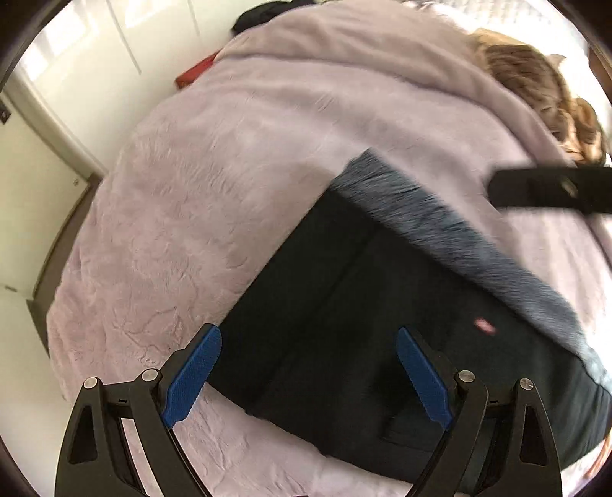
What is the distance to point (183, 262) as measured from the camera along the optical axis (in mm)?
165

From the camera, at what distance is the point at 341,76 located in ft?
0.724

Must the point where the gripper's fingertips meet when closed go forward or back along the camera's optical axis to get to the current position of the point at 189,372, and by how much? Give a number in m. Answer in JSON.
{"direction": "back", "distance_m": 0.054}

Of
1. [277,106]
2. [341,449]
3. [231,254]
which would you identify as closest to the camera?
[341,449]

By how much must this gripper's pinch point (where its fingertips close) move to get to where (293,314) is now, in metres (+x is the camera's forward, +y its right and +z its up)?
(0.014, -0.007, 0.001)

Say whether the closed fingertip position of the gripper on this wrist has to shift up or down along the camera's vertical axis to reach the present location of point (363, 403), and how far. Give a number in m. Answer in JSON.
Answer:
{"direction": "down", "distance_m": 0.053}

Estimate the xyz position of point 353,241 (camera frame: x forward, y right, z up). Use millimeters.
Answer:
(156, 33, 13)

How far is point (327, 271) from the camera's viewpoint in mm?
151

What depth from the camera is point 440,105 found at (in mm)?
203

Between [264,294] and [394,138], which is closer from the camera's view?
[264,294]

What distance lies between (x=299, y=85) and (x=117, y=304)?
0.299m

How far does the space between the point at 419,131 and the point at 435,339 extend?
0.657 feet

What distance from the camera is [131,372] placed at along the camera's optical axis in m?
0.137

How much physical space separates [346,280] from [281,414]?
96 mm

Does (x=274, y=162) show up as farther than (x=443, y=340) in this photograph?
Yes

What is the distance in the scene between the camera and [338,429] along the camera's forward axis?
11.8 centimetres

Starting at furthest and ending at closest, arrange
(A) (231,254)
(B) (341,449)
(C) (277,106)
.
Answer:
(C) (277,106), (A) (231,254), (B) (341,449)

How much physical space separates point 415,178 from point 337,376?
16.8 cm

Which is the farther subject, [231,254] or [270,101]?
[270,101]

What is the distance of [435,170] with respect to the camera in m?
0.183

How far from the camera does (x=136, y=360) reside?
0.141 metres

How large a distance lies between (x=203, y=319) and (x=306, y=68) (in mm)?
302

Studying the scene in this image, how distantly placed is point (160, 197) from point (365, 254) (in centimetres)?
18.1

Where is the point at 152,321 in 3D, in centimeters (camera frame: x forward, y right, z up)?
(15.1, -11.8, -4.7)

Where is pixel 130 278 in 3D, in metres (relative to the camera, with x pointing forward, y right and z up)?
(0.161, -0.148, -0.016)

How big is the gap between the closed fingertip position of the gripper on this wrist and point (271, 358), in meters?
0.033

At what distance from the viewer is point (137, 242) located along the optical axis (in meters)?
0.170
